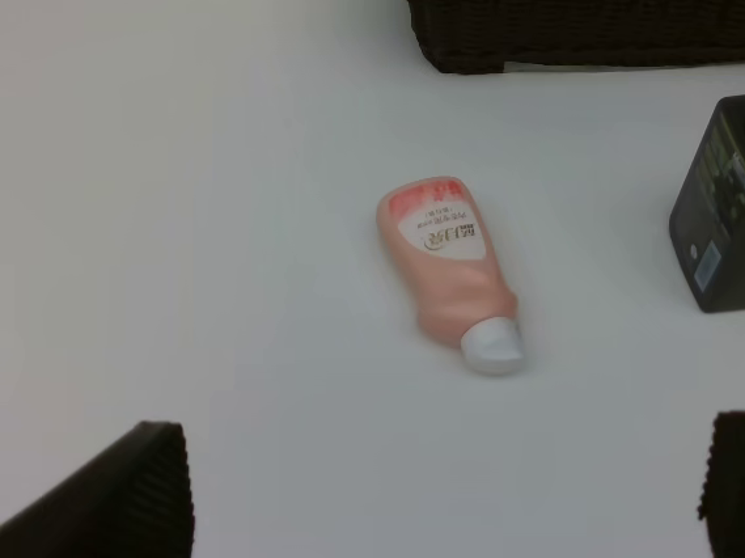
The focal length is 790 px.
Let's figure out how wide the pink tube is. (in millimeters) A rough figure will do.
48
From the camera, how far is the pink tube? (in millimeters) A rough figure will do.
400
